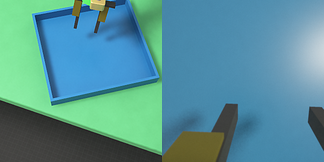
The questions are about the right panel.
Between the surface at <191, 62> and the surface at <192, 7>, the distance is 2.1 inches.
The camera sees the tray near <252, 73> at a depth of 7.0 inches.
The surface at <307, 37> appears at a camera distance of 7.1 inches.
The z-distance from the camera to the surface at <291, 39> is 7.1 inches.
In this image, the depth of the surface at <302, 136> is roughly 7.0 inches.
The image puts the surface at <192, 7> at a depth of 7.0 inches.
